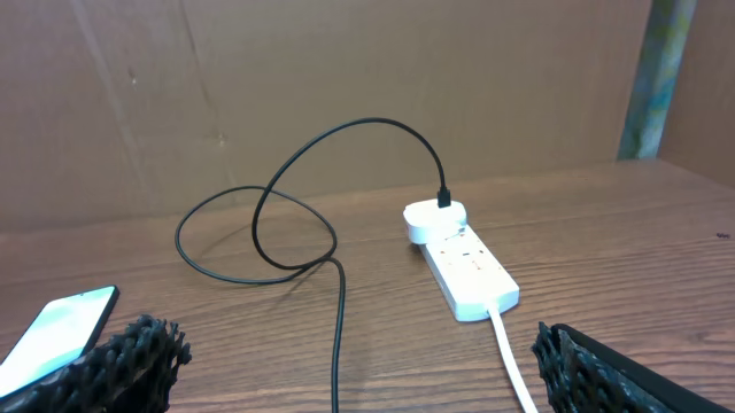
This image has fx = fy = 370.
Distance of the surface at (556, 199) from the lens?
54.1 centimeters
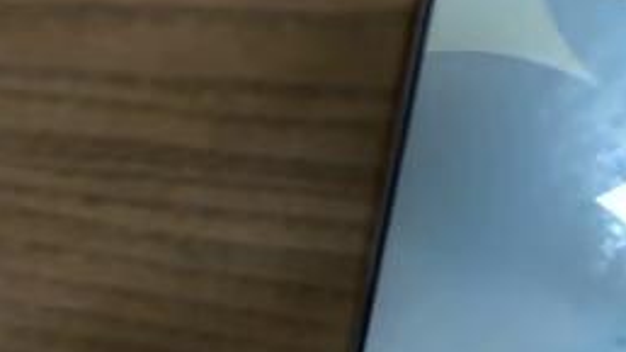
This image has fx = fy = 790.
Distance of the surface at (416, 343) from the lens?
13.7 centimeters
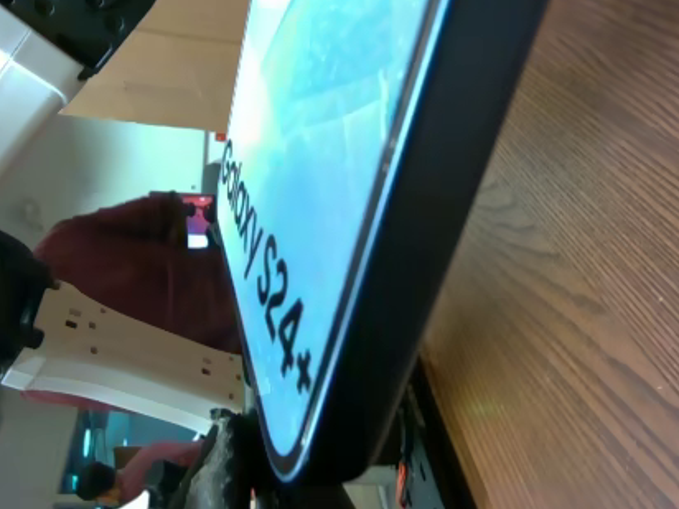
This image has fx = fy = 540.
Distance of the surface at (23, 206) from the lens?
329.6 centimeters
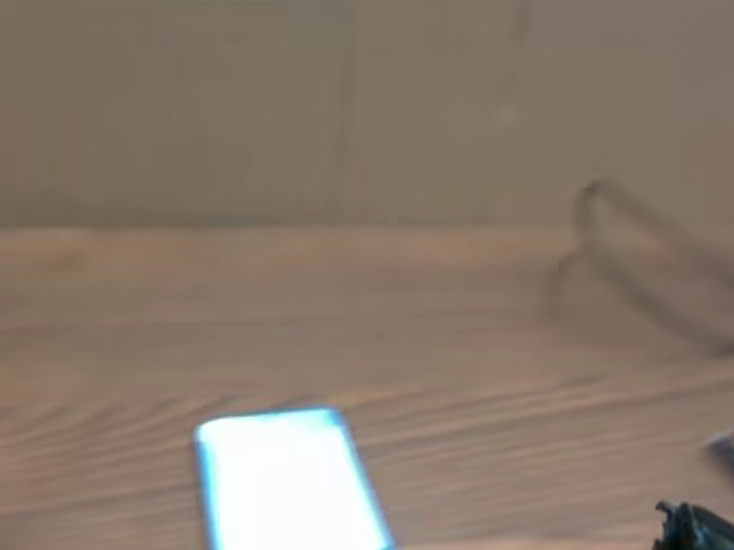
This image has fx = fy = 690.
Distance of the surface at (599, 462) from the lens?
38.5 centimeters
